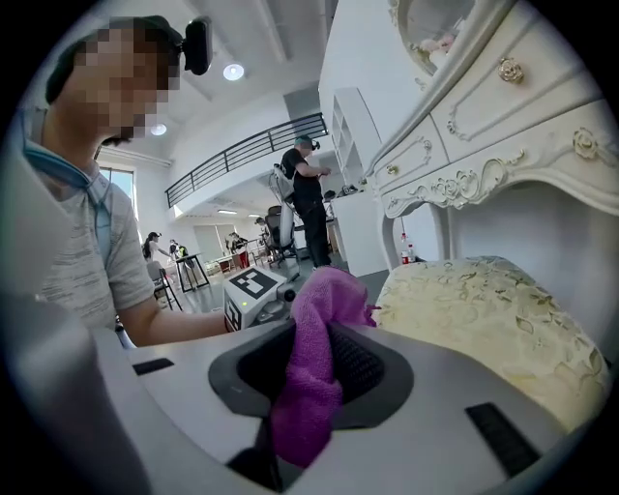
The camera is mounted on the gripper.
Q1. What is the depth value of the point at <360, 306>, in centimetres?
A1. 11 cm

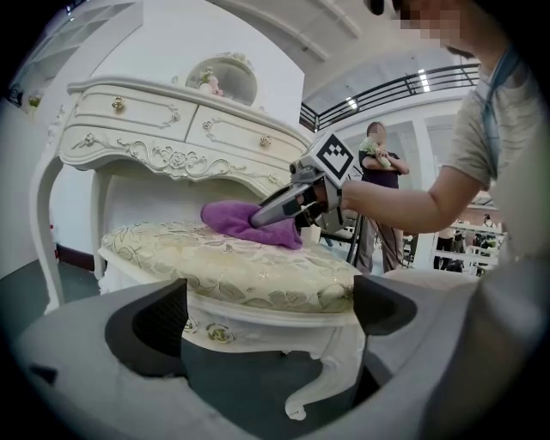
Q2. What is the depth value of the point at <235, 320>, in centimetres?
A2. 8 cm

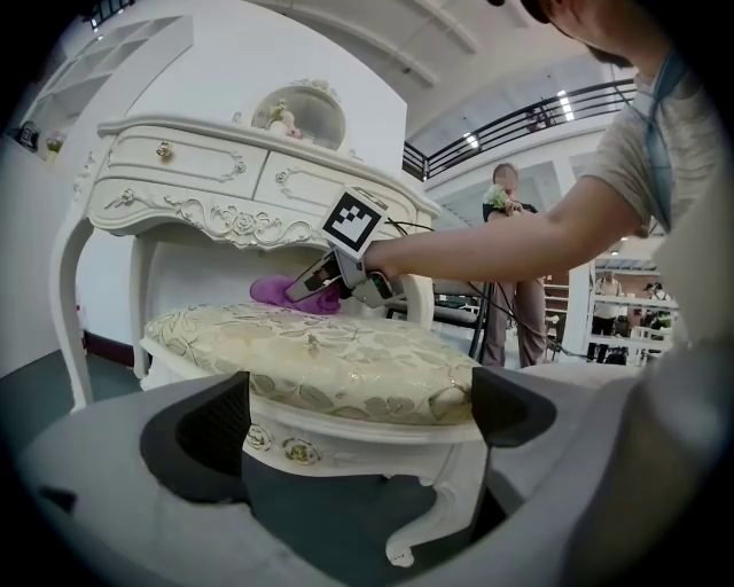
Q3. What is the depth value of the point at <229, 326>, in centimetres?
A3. 13 cm

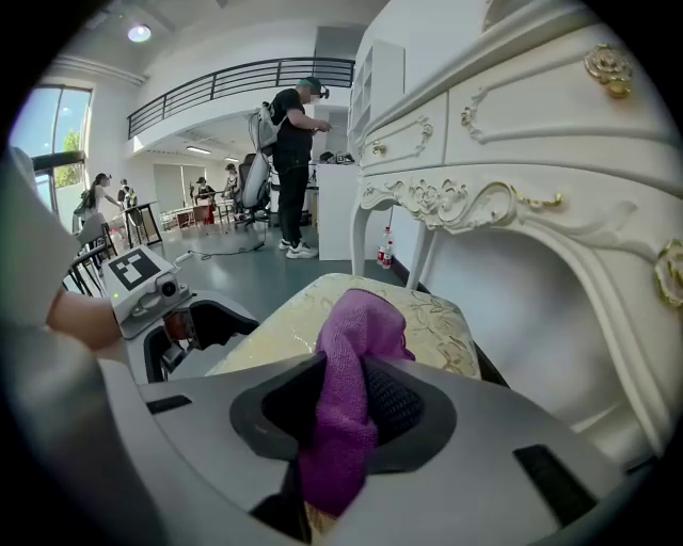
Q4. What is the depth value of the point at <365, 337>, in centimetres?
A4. 11 cm

